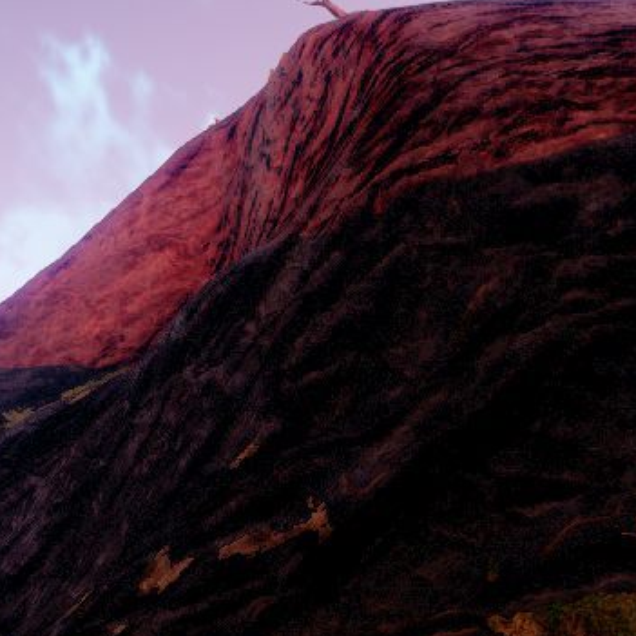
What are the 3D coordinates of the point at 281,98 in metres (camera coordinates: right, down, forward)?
(-0.69, -4.39, 11.94)

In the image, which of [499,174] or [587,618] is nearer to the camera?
[587,618]

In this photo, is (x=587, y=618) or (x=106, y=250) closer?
(x=587, y=618)

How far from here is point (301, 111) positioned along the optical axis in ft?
35.8

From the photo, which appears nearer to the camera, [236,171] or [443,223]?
[443,223]

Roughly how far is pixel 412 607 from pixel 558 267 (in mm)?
2510

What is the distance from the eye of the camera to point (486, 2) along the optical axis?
911 cm

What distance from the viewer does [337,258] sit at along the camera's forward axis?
5125mm

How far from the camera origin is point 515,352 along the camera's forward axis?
10.6ft

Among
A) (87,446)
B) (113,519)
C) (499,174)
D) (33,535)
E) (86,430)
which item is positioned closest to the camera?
(499,174)

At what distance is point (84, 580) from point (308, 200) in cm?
460

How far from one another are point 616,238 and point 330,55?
8435 millimetres

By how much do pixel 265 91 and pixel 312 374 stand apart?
1172 cm

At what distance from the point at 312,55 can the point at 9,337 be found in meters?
10.5

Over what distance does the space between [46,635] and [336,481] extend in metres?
2.77

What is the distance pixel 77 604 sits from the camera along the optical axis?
4.38 meters

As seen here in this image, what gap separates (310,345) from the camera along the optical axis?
15.1 feet

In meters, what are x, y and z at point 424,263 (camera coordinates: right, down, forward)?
(0.81, -0.41, 4.34)

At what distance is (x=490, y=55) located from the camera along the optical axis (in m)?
6.34

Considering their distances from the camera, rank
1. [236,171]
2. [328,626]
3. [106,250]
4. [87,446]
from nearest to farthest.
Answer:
1. [328,626]
2. [87,446]
3. [236,171]
4. [106,250]

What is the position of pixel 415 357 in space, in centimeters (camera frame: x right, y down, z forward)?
(64, 26, 372)

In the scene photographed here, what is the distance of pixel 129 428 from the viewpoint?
7017 millimetres

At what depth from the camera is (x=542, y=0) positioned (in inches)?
352
